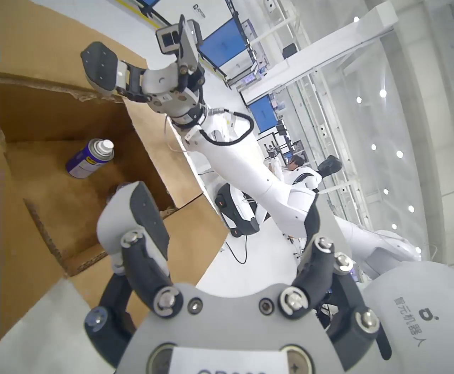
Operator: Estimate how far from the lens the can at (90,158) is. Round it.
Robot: Around 28 centimetres.
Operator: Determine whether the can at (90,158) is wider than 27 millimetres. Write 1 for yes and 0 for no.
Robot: 1
